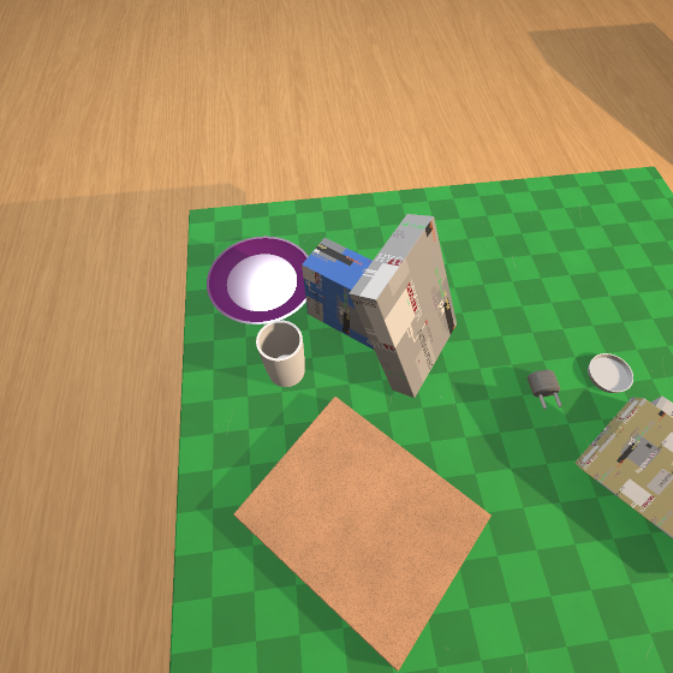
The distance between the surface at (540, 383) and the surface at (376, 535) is 26.8 cm.
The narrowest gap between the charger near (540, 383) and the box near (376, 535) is 14.9 cm.
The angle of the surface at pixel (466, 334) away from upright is 90 degrees.
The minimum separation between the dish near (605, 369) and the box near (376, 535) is 22.6 cm.
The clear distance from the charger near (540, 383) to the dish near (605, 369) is 5.0 cm.
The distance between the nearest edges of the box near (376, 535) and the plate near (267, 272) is 13.5 cm.
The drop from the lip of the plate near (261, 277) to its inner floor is 0.9 cm.
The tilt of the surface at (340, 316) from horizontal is 90 degrees.
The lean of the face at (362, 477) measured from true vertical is 90 degrees.
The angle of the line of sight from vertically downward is 29 degrees.
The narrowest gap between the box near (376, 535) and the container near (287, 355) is 5.2 cm.
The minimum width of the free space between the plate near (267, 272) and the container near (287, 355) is 4.4 cm.
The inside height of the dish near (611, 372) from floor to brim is 0.7 cm.
